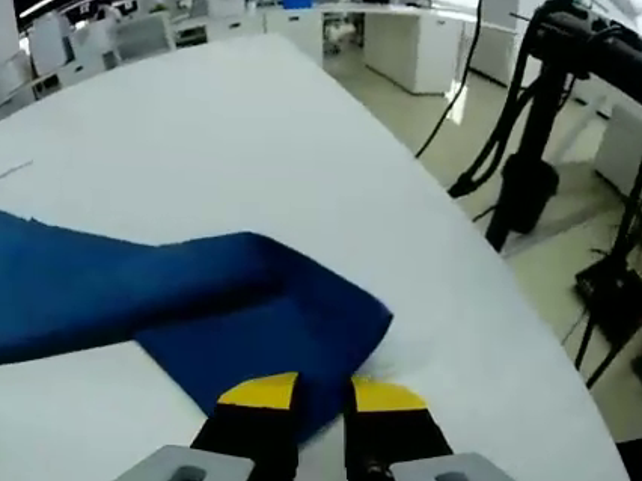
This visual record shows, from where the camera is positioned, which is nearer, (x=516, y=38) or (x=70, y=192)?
(x=70, y=192)

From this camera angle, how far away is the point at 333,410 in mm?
120

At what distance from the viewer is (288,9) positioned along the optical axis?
193.7cm

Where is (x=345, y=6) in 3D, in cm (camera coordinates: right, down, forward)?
(21.6, -193.6, 213.4)

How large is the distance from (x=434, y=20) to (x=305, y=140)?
8.820 ft

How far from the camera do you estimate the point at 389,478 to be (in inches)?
2.08

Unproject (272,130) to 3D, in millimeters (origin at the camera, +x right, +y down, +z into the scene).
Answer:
(-50, -113, 313)

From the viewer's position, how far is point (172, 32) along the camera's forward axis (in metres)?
1.644

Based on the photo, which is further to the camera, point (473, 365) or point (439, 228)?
point (439, 228)

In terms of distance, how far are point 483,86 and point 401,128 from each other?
70.65 inches

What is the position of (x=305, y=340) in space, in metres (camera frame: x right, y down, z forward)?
(-0.007, 0.045, 0.140)

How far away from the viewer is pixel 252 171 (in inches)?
10.18

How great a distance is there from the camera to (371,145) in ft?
0.926

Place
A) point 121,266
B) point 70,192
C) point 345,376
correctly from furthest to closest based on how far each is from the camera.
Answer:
point 70,192, point 121,266, point 345,376

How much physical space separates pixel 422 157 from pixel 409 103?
2.932 feet

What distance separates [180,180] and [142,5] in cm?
686.5

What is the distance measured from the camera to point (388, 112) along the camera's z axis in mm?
2269

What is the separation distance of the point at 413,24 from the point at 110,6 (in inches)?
156.51

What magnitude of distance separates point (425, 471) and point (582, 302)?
1.525 metres

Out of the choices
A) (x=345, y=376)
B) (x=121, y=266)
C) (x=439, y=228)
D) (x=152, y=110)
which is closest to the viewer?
(x=345, y=376)

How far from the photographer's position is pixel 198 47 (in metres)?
0.761

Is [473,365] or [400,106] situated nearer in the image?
[473,365]

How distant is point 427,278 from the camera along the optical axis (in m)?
0.175
